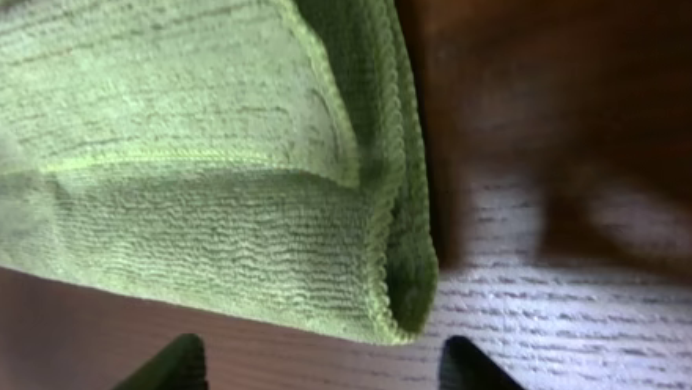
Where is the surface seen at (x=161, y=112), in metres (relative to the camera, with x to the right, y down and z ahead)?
(-0.052, -0.023, 0.141)

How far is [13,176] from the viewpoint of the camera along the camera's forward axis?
217 millimetres

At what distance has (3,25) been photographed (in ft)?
0.542

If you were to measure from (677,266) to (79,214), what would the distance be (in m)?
0.181

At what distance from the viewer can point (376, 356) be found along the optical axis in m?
0.144

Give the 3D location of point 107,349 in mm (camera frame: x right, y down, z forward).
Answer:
(-116, 75, 242)

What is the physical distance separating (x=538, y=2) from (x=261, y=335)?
0.422 feet

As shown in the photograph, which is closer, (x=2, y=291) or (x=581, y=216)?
(x=581, y=216)

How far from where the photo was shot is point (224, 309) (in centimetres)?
14.7

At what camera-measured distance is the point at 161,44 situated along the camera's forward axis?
12.5 cm

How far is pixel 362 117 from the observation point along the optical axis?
0.111m

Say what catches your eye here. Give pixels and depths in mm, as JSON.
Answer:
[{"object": "cloth", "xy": [169, 110], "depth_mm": 139}]

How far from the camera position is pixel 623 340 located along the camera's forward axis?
10.5cm

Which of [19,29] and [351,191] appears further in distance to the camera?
[19,29]

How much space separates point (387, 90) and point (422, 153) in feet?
0.053

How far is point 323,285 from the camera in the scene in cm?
12.0

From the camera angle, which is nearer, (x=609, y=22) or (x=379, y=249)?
(x=609, y=22)

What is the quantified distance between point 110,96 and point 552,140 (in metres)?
0.122
